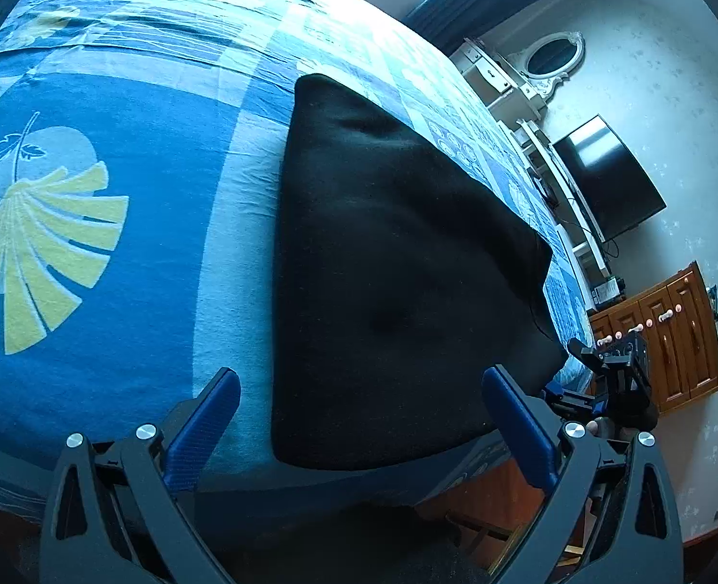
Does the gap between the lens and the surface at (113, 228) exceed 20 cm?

No

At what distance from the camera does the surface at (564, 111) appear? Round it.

170 cm

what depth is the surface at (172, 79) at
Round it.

15 cm

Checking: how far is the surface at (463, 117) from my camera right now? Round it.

59 cm

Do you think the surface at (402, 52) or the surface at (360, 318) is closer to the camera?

The surface at (360, 318)

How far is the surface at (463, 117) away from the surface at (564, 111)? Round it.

214 cm

